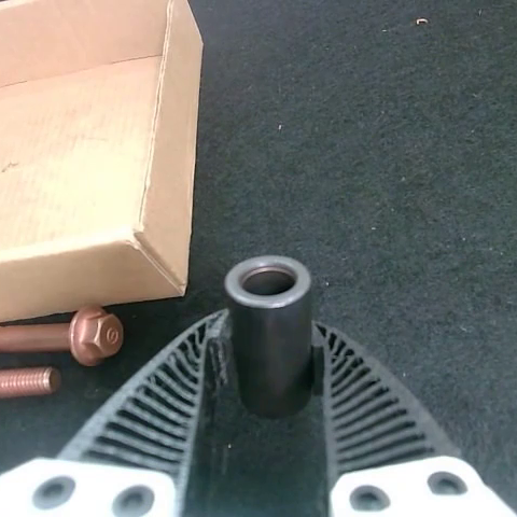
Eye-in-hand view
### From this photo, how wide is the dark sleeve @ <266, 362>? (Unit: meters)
Around 0.018 meters, I'd say.

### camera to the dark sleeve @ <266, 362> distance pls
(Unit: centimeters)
Somewhere near 10.9 centimeters.

